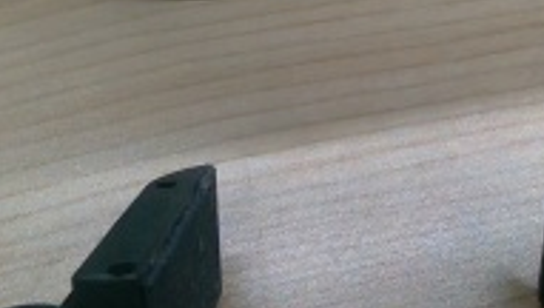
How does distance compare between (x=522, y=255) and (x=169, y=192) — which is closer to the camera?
(x=169, y=192)

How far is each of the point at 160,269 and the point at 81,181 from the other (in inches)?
2.33

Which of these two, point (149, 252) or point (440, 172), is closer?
point (149, 252)

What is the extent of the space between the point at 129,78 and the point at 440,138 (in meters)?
0.067

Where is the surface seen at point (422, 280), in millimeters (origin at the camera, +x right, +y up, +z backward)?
(27, -23, -108)

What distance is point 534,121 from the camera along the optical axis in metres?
0.124

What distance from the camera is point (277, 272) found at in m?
0.110

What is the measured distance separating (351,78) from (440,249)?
0.139 feet

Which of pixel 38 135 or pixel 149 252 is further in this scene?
pixel 38 135

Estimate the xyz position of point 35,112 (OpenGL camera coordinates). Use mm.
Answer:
(-49, 8, -133)

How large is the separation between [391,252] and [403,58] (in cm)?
4.6

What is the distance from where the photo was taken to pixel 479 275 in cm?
10.8

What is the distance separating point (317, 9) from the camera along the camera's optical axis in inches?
5.67

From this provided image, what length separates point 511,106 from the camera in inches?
4.98

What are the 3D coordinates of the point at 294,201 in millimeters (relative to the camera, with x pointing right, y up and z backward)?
(5, -9, -118)

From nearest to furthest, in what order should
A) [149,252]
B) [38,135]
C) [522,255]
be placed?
[149,252]
[522,255]
[38,135]

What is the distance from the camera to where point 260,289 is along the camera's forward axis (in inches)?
4.29

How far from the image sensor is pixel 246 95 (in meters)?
0.132

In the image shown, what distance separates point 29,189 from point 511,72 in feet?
0.334

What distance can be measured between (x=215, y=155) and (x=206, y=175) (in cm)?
3.2

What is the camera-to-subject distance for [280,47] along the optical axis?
0.139 metres

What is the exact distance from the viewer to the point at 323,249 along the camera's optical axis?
112mm

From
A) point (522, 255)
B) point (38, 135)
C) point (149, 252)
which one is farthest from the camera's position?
point (38, 135)
